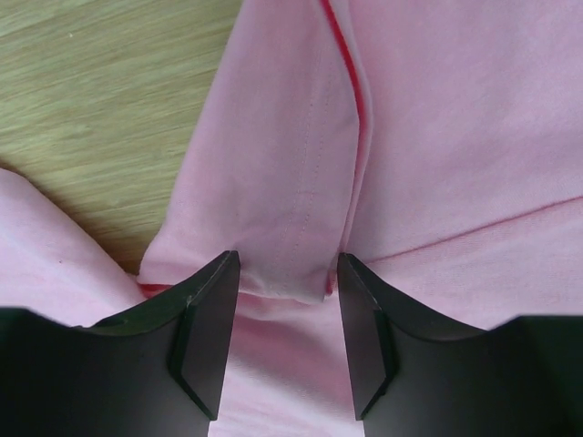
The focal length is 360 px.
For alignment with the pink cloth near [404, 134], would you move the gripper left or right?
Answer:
right
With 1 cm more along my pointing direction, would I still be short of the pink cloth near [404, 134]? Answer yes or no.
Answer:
yes
